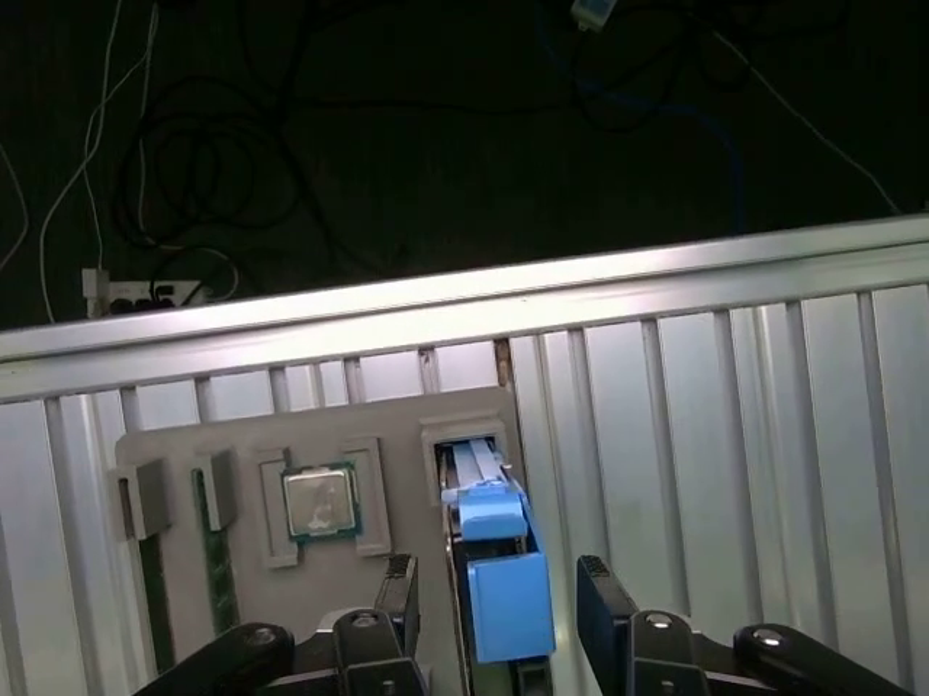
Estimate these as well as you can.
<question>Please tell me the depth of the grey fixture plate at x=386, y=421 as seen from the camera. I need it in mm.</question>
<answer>roughly 293mm</answer>
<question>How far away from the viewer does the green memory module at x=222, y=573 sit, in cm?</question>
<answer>roughly 28.0cm</answer>
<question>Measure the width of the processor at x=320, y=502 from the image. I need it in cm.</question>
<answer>roughly 3.6cm</answer>
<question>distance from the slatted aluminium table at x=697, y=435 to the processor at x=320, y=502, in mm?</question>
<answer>roughly 199mm</answer>
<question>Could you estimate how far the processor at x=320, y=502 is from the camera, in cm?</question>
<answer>roughly 28.1cm</answer>
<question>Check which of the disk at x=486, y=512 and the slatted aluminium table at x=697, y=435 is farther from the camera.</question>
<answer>the slatted aluminium table</answer>
